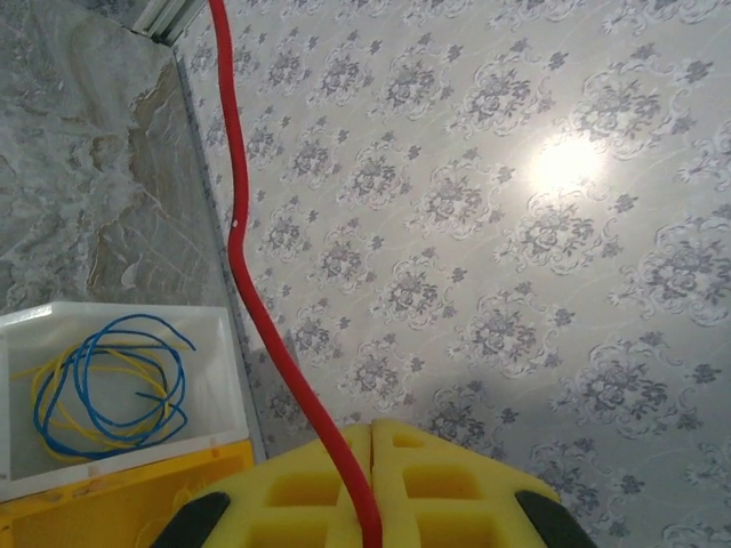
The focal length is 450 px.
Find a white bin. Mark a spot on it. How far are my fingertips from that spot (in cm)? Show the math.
Where the fingertips would meet: at (372, 443), depth ≈ 9.3 cm
White bin: at (37, 333), depth ≈ 32.5 cm
Ahead = object depth − fingertip depth = 32.5 − 9.3 = 23.2 cm
Right of the fingertips ≈ -24.4 cm
Down from the fingertips ≈ 0.8 cm
Distance = √(ahead² + right² + down²) = √(23.2² + (-24.4)² + 0.8²) = 33.7 cm
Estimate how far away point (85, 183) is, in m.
0.44
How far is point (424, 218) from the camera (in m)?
0.39
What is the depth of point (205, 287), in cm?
50.5
